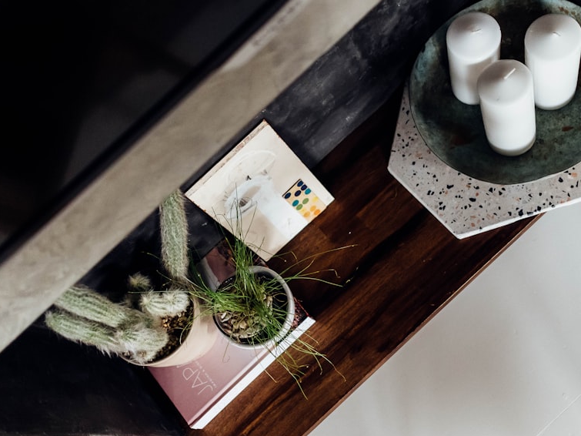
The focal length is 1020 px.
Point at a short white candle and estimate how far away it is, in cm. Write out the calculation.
Position in the image: (553, 58)
Edge pixels: (552, 109), (554, 13)
Size in pixels = √((554 - 552)² + (109 - 13)²) = 96 px
Actual size ≈ 12.1 cm
Distance = focal length · actual size / size in pixels = 1020 · 12.1 / 96 = 128.6 cm
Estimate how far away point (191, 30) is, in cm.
78.8
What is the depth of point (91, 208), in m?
0.775
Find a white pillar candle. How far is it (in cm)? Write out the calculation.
Position in the image: (508, 106)
Edge pixels: (502, 59), (513, 155)
Size in pixels = √((513 - 502)² + (155 - 59)²) = 97 px
Actual size ≈ 12.1 cm
Distance = focal length · actual size / size in pixels = 1020 · 12.1 / 97 = 127.2 cm
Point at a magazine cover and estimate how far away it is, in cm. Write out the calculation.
Position in the image: (261, 191)
Edge pixels: (205, 174), (321, 211)
Size in pixels = √((321 - 205)² + (211 - 174)²) = 122 px
Actual size ≈ 17.0 cm
Distance = focal length · actual size / size in pixels = 1020 · 17.0 / 122 = 142.1 cm
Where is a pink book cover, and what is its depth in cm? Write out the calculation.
Position in the image: (219, 365)
Edge pixels: (182, 416), (296, 300)
Size in pixels = √((296 - 182)² + (416 - 300)²) = 163 px
Actual size ≈ 22.7 cm
Distance = focal length · actual size / size in pixels = 1020 · 22.7 / 163 = 142.0 cm
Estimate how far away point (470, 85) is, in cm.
137.3
